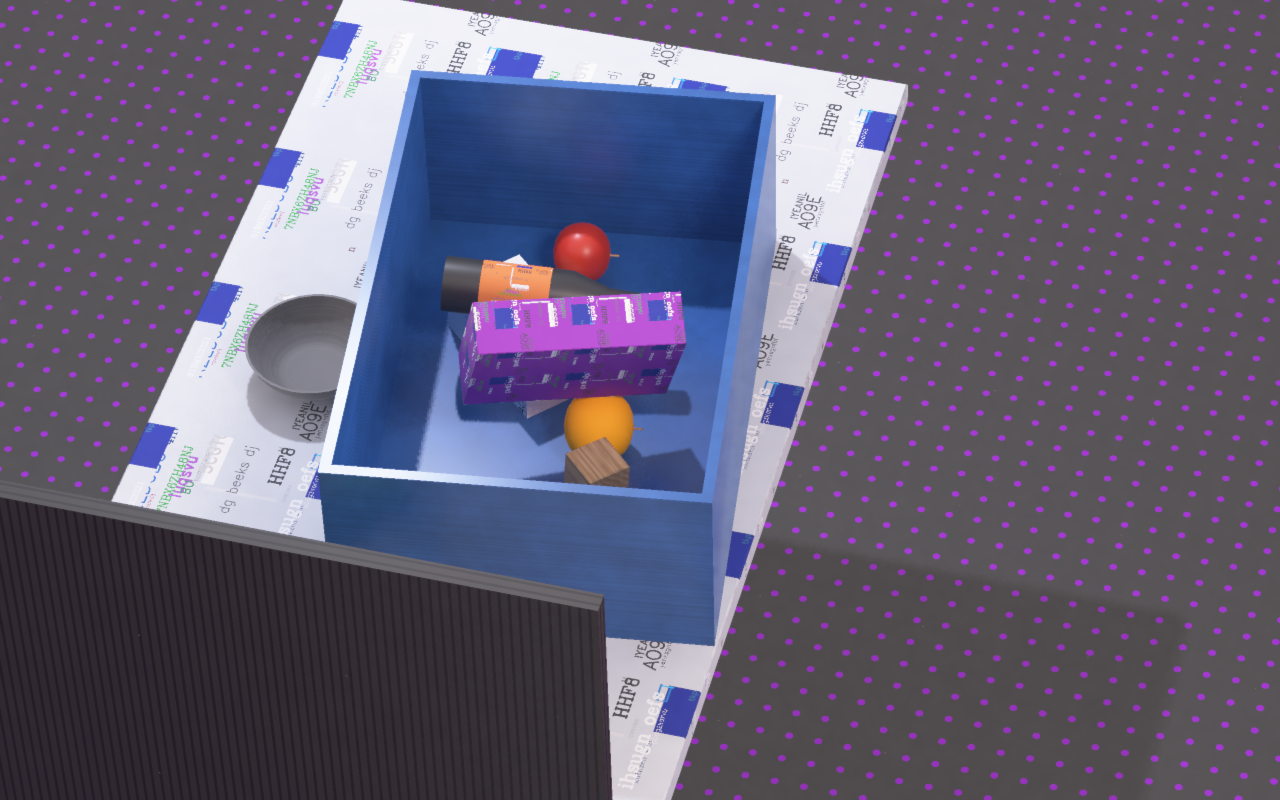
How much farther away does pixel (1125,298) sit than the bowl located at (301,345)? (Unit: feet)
Just about 3.4 feet.
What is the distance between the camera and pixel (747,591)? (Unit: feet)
Estimated at 19.7 feet.
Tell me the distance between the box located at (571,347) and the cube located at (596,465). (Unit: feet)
Straight line: 0.4 feet.
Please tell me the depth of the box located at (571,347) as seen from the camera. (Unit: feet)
Roughly 16.4 feet.
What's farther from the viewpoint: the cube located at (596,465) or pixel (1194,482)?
The farther one is pixel (1194,482).
